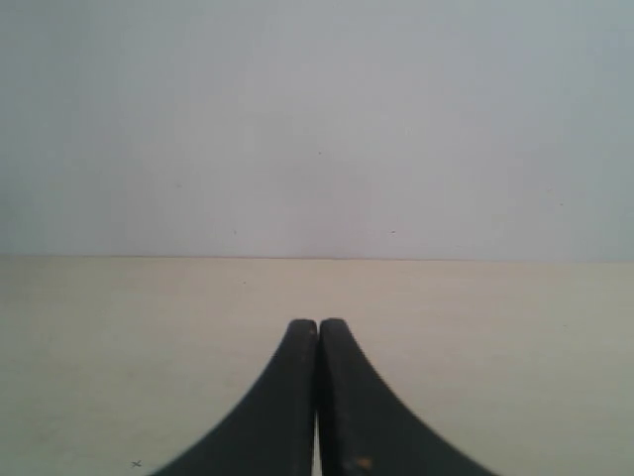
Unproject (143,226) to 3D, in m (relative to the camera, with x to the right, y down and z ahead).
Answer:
(-0.282, 0.012, 0.802)

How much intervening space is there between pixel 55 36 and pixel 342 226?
1.584 feet

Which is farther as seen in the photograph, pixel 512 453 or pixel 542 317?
pixel 542 317

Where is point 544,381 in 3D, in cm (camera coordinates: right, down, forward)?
(21.1, 14.9, 45.4)

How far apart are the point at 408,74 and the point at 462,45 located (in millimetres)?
67

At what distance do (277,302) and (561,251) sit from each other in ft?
1.229

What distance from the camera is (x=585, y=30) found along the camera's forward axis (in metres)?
0.523

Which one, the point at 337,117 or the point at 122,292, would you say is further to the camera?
the point at 122,292

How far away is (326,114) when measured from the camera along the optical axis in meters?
0.639

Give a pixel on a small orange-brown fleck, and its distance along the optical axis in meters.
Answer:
(362, 462), 0.063 meters

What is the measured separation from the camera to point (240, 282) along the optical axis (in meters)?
0.707

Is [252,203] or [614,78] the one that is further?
[252,203]

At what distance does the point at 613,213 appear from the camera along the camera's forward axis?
1.971ft

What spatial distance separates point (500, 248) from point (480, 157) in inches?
5.23

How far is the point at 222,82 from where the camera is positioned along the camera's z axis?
0.657 m

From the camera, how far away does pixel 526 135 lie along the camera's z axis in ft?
1.922

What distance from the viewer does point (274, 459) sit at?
63mm

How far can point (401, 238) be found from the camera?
69.2 centimetres
